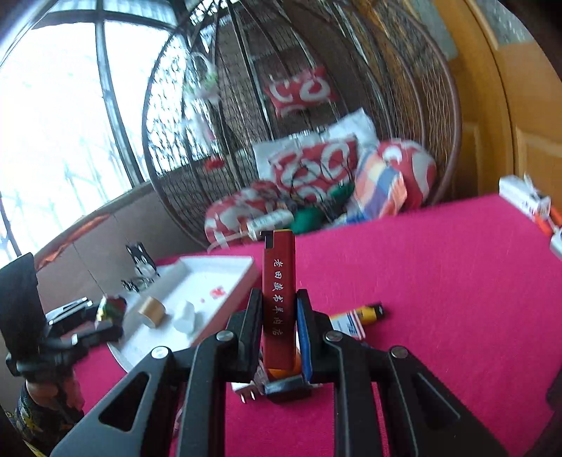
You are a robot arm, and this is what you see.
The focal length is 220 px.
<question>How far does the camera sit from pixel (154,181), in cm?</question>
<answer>62.4 cm</answer>
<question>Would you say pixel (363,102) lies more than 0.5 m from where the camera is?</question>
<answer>Yes</answer>
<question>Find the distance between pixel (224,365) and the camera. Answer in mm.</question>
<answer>64 mm</answer>
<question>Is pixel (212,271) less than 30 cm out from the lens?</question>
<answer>No</answer>
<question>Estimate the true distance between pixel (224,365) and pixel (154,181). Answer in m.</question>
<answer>0.726 m</answer>
